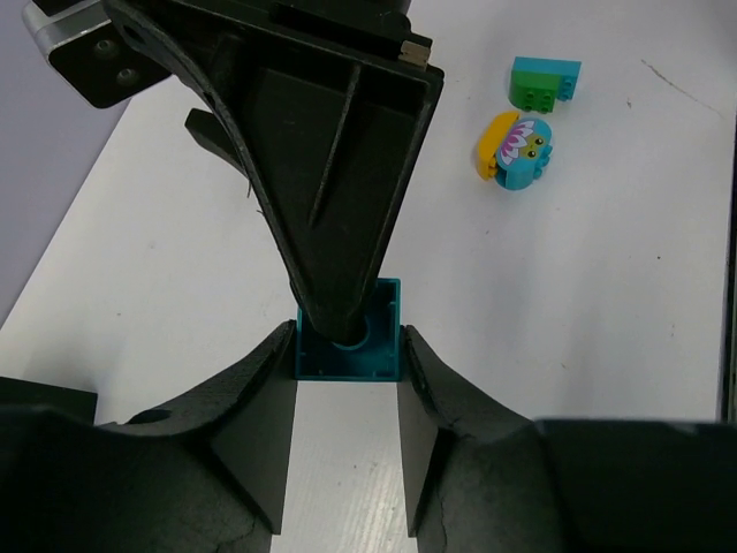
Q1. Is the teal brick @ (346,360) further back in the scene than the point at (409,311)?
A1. No.

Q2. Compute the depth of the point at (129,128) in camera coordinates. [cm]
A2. Maybe 58.6 cm.

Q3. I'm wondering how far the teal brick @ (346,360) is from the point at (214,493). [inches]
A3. I get 3.0 in.

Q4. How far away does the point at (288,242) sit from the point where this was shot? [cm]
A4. 13.2 cm or so.

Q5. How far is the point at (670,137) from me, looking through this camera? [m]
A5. That's 0.420 m.

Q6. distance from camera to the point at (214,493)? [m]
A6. Depth: 0.066 m.

